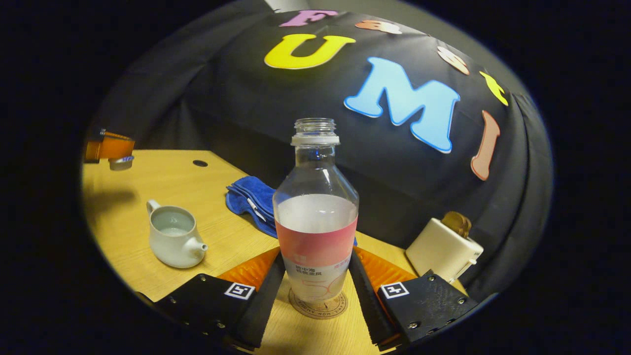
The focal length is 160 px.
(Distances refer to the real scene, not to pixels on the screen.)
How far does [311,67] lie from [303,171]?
0.584 metres

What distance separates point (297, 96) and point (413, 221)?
597 millimetres

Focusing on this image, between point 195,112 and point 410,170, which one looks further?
point 195,112

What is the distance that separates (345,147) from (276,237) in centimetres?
33.0

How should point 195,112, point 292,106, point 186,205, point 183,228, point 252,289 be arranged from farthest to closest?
1. point 195,112
2. point 292,106
3. point 186,205
4. point 183,228
5. point 252,289

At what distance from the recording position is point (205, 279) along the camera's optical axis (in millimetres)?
60

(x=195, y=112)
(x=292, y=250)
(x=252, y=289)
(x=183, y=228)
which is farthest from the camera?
(x=195, y=112)

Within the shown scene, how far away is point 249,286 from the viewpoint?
6.8cm

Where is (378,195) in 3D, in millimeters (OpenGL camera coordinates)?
(182, -43, -435)

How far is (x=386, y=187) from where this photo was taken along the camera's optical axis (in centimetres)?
42.7

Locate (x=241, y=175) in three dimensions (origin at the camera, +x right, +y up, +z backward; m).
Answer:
(-0.266, 0.025, -0.532)

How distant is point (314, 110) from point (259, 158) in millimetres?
260

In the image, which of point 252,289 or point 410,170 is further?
point 410,170

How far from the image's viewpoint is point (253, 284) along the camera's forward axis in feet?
0.251

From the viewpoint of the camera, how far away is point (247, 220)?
0.988 feet

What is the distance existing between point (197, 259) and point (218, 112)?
2.242 ft

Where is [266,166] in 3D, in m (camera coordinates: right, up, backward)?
(-0.166, 0.058, -0.525)

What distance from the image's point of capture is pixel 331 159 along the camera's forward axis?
10.0cm

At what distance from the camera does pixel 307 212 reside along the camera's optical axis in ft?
0.291

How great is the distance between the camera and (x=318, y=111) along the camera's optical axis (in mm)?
457

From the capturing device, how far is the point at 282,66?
0.461m

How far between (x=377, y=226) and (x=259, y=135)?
520 mm

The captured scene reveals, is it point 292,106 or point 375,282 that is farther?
point 292,106
